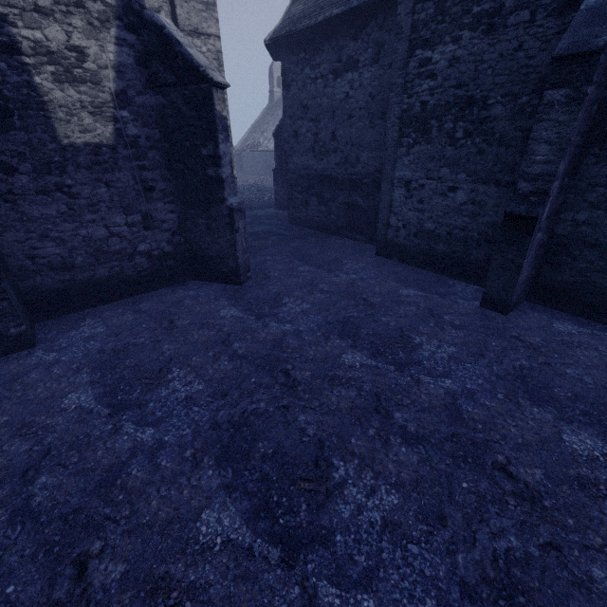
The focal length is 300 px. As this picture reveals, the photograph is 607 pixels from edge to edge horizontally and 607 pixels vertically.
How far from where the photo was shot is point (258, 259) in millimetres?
10664

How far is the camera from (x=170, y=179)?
7816mm

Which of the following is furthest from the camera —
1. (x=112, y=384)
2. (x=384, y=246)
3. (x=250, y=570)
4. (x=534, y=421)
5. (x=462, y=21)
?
(x=384, y=246)

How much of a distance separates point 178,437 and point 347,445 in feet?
7.68

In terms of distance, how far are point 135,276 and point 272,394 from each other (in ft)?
18.2

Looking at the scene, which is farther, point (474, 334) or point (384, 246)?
point (384, 246)

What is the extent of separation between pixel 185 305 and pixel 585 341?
28.7ft

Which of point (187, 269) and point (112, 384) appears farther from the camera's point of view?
point (187, 269)

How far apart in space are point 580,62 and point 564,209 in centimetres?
262

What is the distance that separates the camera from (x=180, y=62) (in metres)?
6.42

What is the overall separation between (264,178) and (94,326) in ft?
98.4

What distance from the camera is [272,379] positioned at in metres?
5.23

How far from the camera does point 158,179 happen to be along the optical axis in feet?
25.1

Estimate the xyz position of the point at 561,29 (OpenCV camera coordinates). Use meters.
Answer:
(4.81, -5.09, 5.64)

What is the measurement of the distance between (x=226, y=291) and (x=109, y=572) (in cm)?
621

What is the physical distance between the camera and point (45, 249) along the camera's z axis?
674 centimetres

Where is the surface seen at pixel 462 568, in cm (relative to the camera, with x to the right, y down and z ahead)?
(151, 251, 288)

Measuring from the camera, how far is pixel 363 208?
470 inches

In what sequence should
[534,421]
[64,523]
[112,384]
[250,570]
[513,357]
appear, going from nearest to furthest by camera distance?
[250,570] → [64,523] → [534,421] → [112,384] → [513,357]

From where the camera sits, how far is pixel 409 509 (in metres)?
3.35

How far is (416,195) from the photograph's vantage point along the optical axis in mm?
8867

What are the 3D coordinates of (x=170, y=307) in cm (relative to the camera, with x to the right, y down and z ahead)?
(-336, 11, 764)
